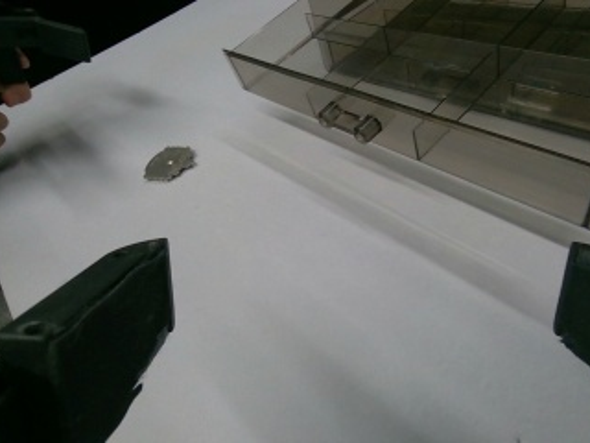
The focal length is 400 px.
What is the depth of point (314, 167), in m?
0.246
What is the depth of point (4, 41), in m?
0.306
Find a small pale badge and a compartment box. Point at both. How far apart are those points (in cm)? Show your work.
Small pale badge: at (174, 159), depth ≈ 29.2 cm
Compartment box: at (533, 95), depth ≈ 20.9 cm
Difference in the image plane ≈ 22.0 cm
Depth difference = 29.2 - 20.9 = 8.3 cm
Distance = √(difference in the image plane² + depth difference²) = √(22.0² + 8.3²) = 23.5 cm
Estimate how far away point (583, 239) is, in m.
0.166
